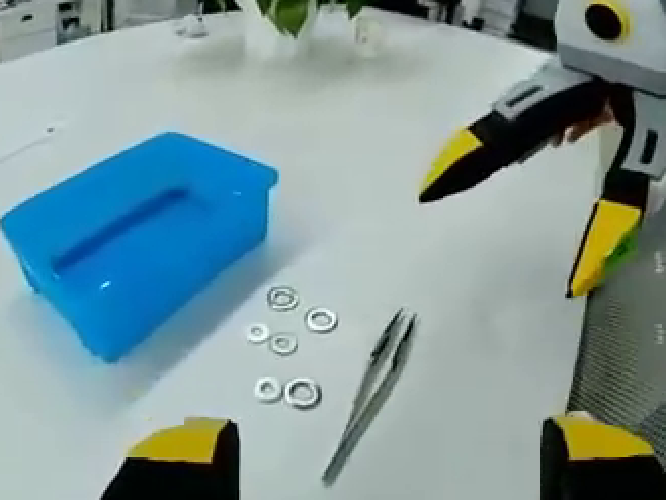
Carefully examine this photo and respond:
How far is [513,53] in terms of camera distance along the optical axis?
1245mm

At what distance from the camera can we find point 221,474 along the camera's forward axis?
87mm

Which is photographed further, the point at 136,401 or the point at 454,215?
the point at 454,215

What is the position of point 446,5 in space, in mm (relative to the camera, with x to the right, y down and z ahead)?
(493, -1127, 1684)

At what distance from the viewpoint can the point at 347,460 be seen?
0.599 feet

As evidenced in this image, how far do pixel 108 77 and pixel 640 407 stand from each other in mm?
795

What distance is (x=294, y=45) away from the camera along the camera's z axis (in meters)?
0.749

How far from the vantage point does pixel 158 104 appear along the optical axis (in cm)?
51.6

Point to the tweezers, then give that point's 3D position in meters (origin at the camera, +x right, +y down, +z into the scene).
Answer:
(369, 393), at (0.018, 0.075, 0.214)

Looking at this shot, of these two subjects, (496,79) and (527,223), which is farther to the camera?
(496,79)

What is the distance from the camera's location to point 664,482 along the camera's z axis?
0.201 feet

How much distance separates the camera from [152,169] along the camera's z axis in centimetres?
31.9

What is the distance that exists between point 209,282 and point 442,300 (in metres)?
0.153

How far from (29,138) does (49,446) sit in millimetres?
409

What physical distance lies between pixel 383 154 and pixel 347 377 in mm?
285

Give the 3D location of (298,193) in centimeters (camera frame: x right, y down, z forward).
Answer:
(-3.0, -4.9, 36.7)

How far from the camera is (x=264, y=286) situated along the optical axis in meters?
0.272

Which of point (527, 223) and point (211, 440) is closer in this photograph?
point (211, 440)
